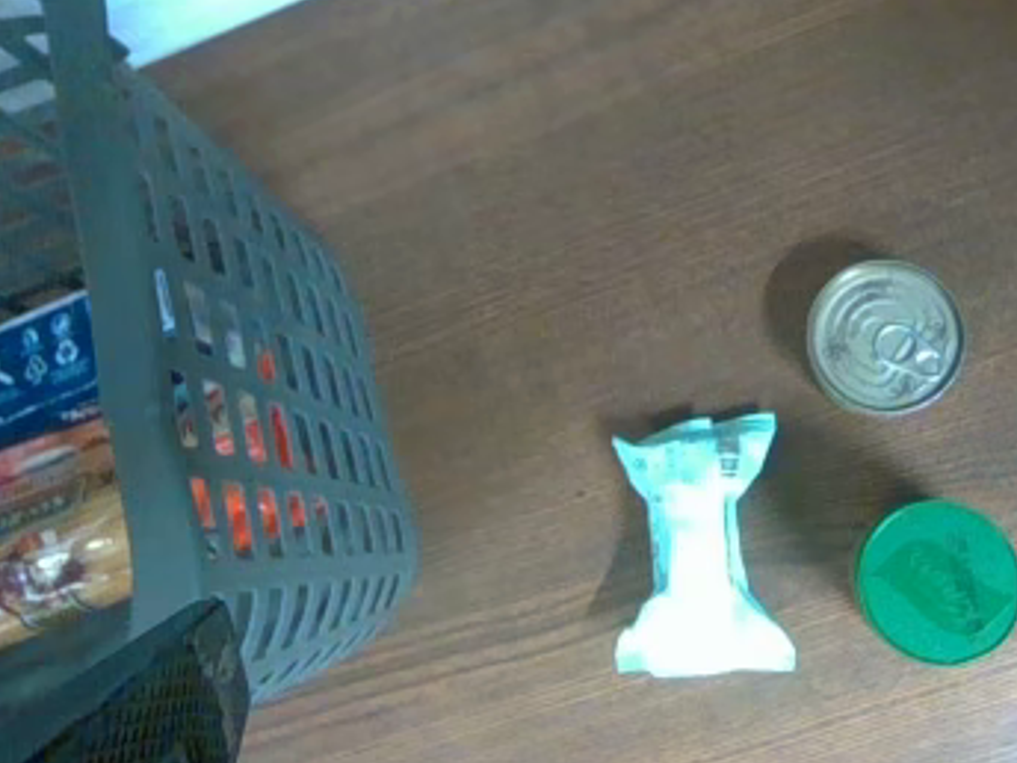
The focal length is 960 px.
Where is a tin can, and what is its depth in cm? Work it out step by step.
Location: (885, 320)
Opposite edges: (808, 337), (962, 337)
Span in the image = 962 − 808 = 154 px
Actual span ≈ 7.3 cm
Depth = focal length × actual span / span in the image = 960 × 7.3 / 154 = 45.5 cm
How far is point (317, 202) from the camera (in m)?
0.57
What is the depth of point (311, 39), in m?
0.59
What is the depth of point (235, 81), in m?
0.60
